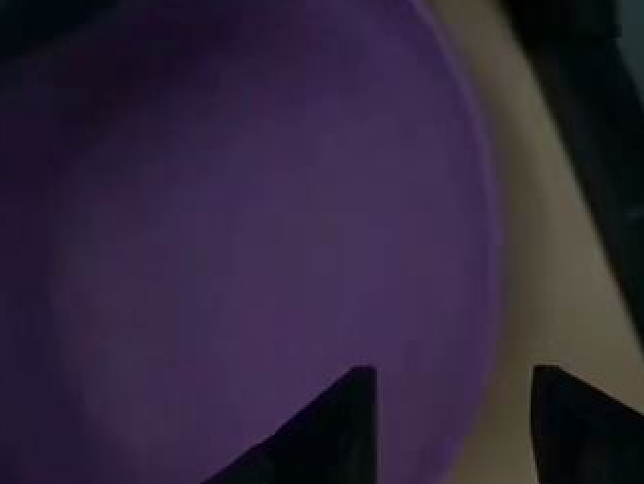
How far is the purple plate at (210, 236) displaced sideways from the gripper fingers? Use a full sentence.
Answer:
In the left-right direction, the purple plate at (210, 236) is displaced from the claw by 7.0 centimeters to the left.
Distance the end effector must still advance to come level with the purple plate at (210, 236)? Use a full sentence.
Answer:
The forward distance from the fingertips along the gripper's pointing direction to the purple plate at (210, 236) is 9.3 centimeters.
